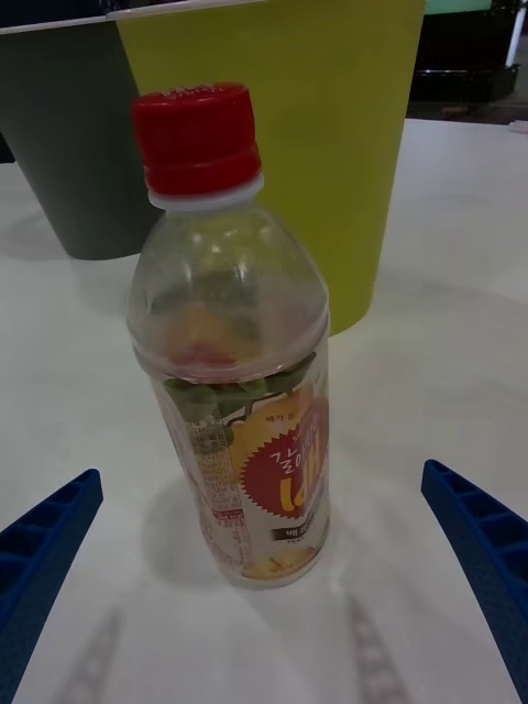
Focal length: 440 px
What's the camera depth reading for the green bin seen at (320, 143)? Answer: roughly 25.2 centimetres
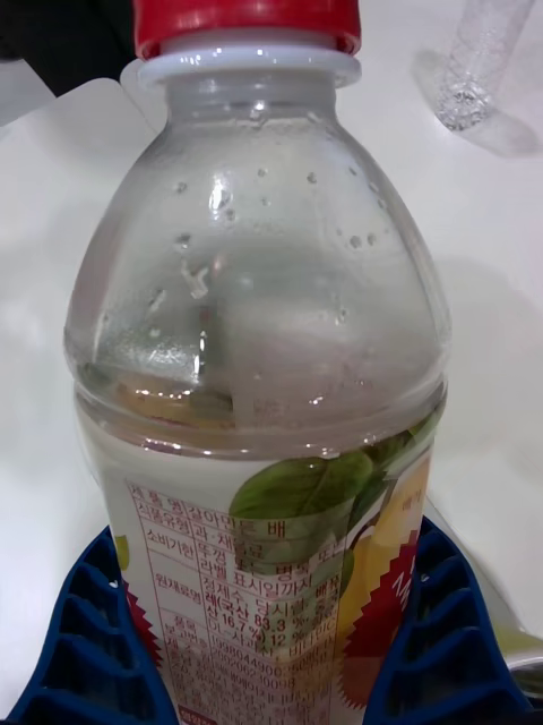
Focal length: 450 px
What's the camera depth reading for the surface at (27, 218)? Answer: roughly 59.2 centimetres
